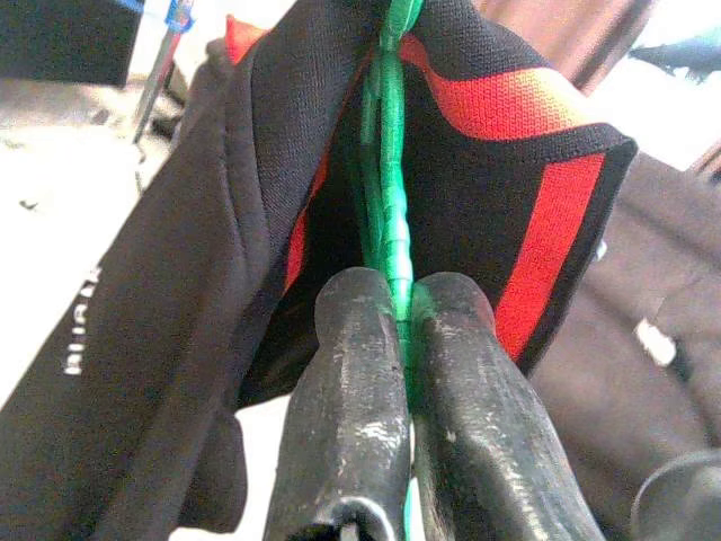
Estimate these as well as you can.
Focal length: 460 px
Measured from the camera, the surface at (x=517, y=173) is 10.1 centimeters away.
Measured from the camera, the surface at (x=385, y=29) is 10.6 centimeters away.
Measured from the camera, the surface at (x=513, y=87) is 9.3 centimeters away.
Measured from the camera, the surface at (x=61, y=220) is 103.8 centimeters away.
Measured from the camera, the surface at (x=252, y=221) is 10.2 centimeters away.
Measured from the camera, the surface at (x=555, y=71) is 9.9 centimeters away.
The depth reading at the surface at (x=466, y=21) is 9.3 centimeters.
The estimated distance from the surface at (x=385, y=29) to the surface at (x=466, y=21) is 2.1 centimeters.
